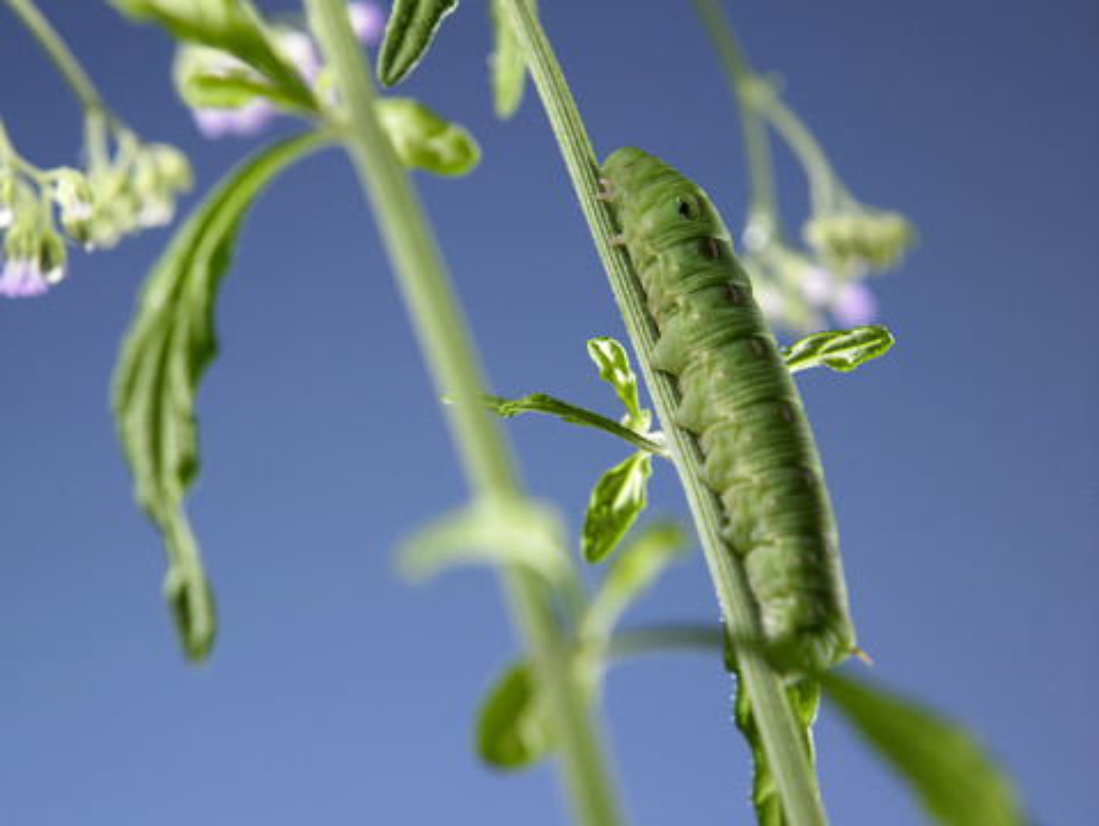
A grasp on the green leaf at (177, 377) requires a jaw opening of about 1 cm.
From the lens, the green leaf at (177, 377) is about 23 cm away.
